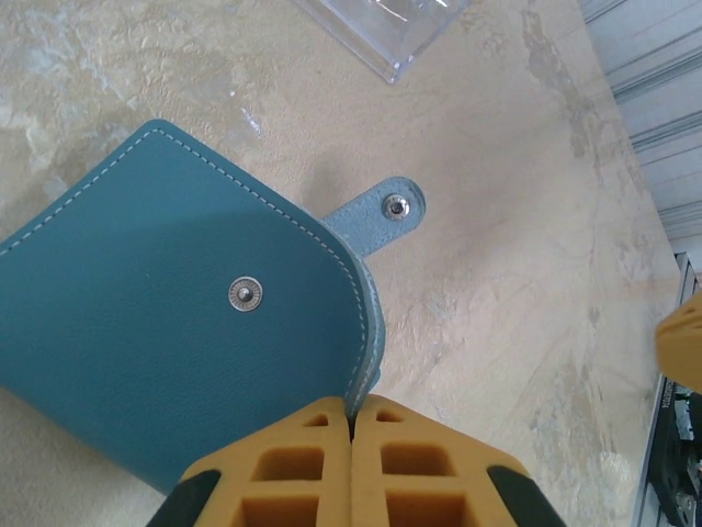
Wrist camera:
Prompt: What is the distance between the camera and the surface at 373,198?
Response: Roughly 154 millimeters.

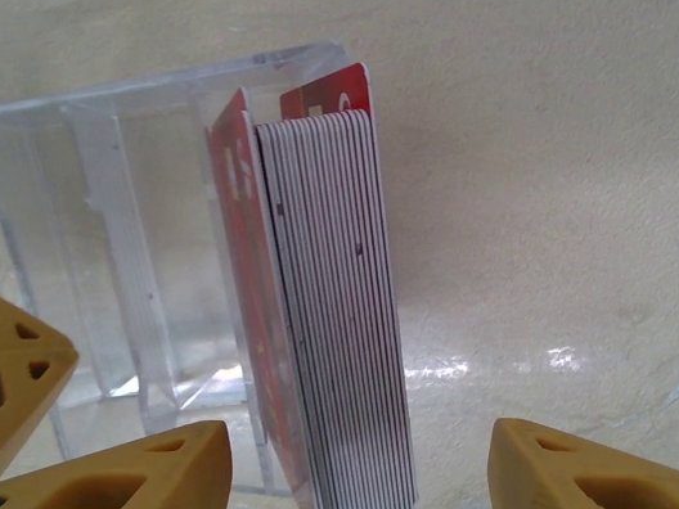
Prompt: What is the distance between the camera and the surface at 58,217?
Response: Roughly 180 millimeters.

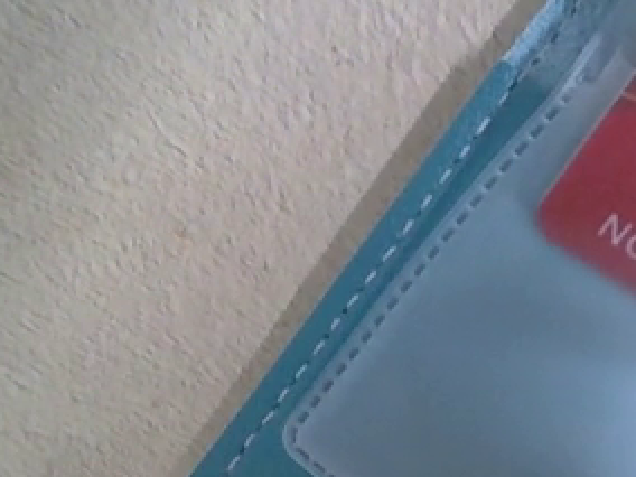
Prompt: What is the distance between the camera and the surface at 507,370?
Response: Roughly 87 millimeters.

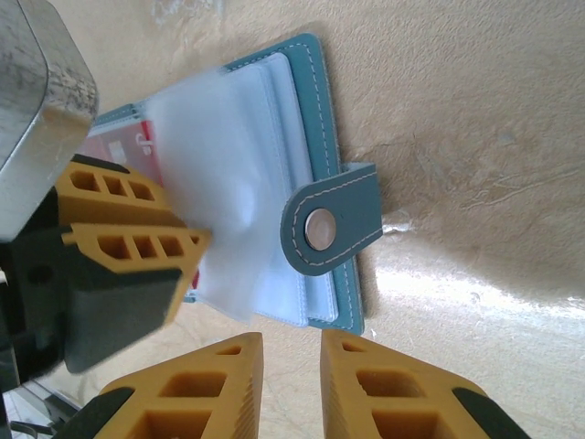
Prompt: What is the distance between the camera and the surface at 104,251?
Response: Roughly 121 millimeters.

